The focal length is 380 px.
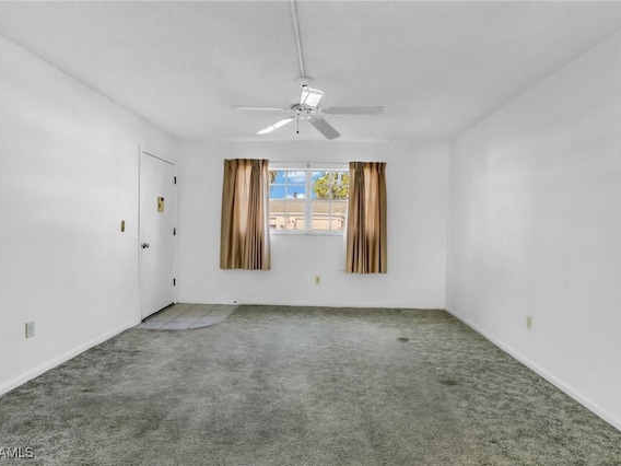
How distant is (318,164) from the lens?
17.8 ft

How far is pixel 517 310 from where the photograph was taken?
133 inches

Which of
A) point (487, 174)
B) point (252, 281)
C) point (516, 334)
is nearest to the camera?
point (516, 334)

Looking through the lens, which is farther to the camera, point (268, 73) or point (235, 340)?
point (235, 340)

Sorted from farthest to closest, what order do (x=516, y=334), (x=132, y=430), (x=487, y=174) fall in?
(x=487, y=174), (x=516, y=334), (x=132, y=430)

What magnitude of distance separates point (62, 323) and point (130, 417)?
1.32 meters

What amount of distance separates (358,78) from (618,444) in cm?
288

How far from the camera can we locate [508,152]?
3616 mm

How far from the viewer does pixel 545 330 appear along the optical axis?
9.72ft

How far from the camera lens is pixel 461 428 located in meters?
2.18

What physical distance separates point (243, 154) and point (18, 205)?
3166 mm

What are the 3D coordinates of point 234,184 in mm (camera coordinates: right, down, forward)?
(-1074, -688, 5349)

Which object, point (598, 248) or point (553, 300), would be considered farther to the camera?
point (553, 300)

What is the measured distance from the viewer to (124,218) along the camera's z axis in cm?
400

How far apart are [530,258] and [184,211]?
14.3 feet

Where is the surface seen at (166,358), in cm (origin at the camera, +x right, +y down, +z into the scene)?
(-124, 108, 326)

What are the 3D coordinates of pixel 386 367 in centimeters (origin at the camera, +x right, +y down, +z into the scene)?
(63, 111, 313)

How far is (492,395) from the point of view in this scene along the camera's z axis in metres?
2.62

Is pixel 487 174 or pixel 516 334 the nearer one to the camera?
pixel 516 334

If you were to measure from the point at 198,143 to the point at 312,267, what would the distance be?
95.2 inches

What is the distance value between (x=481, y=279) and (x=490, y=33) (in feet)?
8.70

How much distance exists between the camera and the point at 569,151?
274 cm

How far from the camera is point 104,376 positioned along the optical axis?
2829 mm
